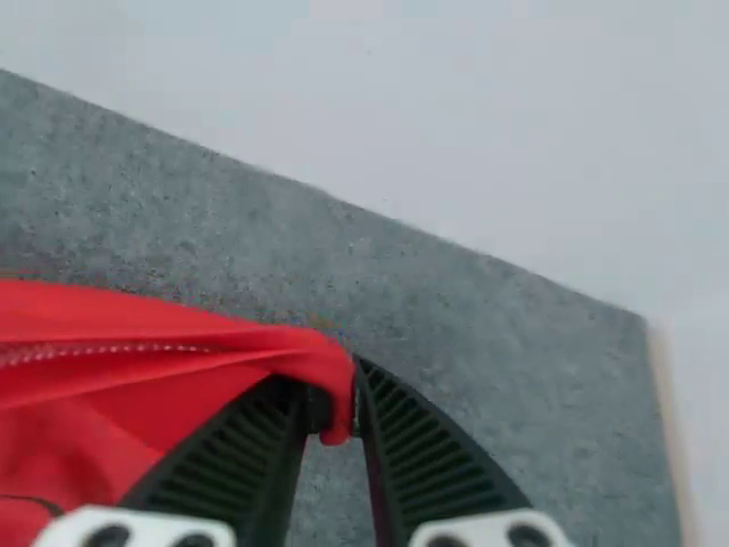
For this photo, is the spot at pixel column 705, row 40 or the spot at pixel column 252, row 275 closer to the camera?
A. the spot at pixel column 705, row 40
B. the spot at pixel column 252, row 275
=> A
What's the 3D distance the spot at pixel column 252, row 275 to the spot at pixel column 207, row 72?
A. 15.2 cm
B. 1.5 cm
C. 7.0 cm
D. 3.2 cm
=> A
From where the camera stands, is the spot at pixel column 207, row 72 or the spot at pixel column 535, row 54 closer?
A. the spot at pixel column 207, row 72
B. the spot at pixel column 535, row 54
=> B
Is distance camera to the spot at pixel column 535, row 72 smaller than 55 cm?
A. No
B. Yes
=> B
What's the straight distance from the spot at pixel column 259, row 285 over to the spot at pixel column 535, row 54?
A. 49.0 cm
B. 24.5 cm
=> B
